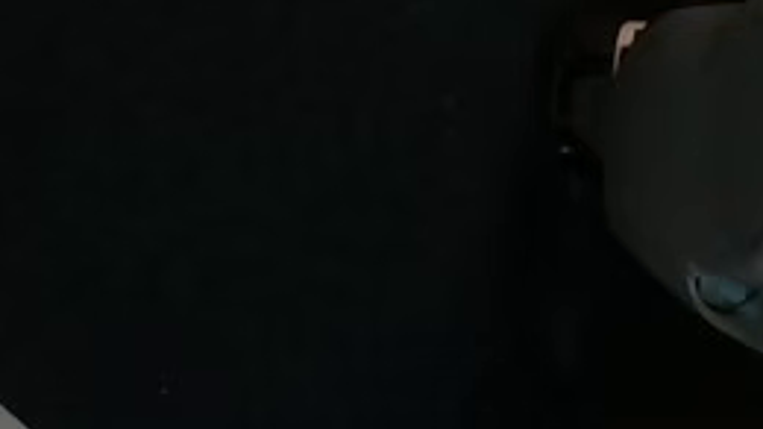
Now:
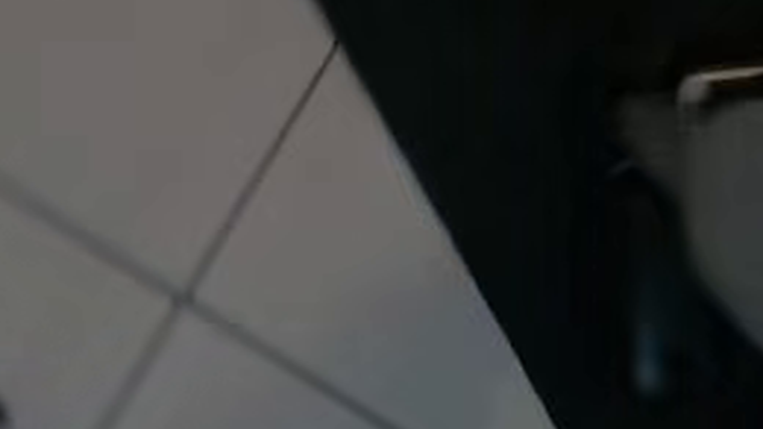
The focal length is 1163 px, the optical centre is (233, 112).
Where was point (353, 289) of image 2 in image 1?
out of view
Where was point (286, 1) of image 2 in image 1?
out of view
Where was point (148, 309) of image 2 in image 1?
out of view
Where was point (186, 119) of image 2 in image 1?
out of view
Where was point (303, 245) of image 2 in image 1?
out of view
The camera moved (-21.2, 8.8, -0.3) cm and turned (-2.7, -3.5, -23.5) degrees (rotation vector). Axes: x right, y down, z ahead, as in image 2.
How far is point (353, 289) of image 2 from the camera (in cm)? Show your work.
In image 1: out of view, so can't triangulate
Depth by eye ≈ 63.3 cm
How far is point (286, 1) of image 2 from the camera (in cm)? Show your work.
In image 1: out of view, so can't triangulate
Depth by eye ≈ 66.4 cm
